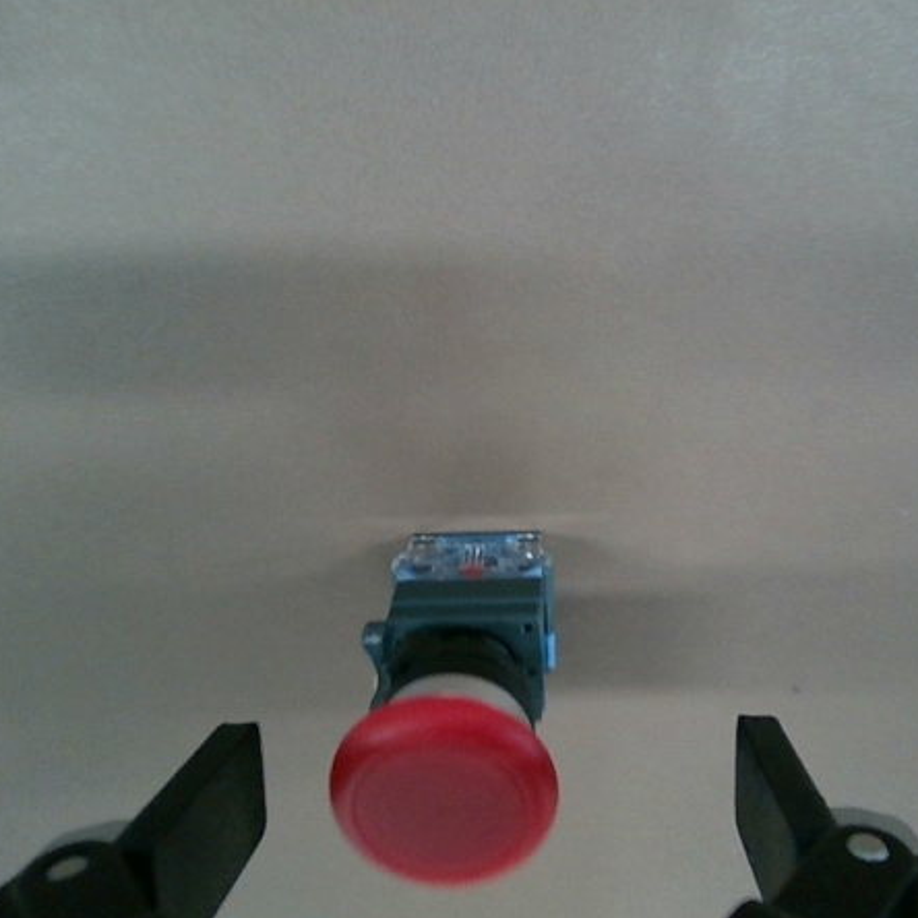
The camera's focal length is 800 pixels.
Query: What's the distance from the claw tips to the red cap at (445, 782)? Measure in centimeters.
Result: 3.3 centimeters
